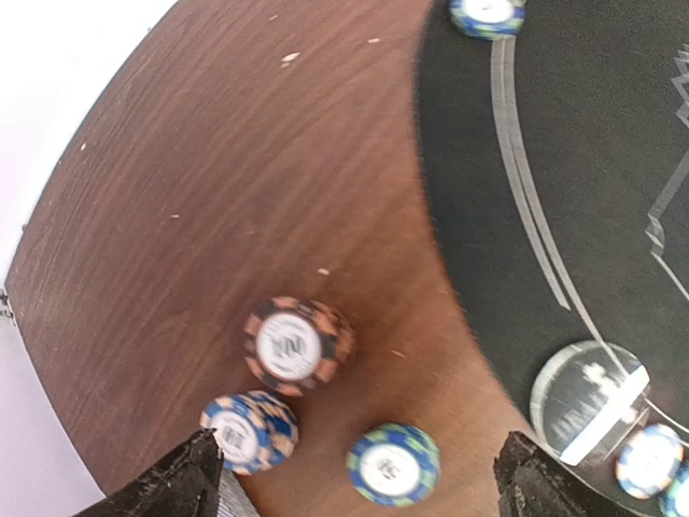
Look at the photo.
### how much distance between gripper fingers and the blue-white chip near (x=481, y=18)
(in centimetres) A rough figure will do.
22 centimeters

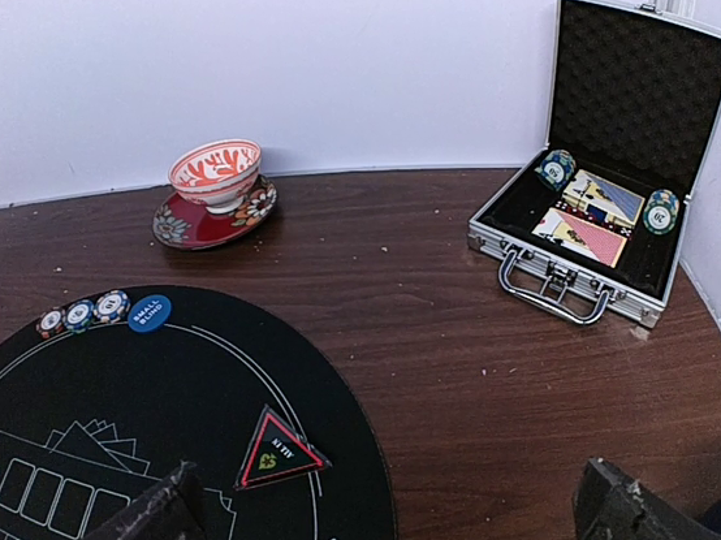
### how much distance between gripper fingers and the blue-white chip near (x=151, y=310)
(in centimetres) A rough figure will do.
38 centimeters

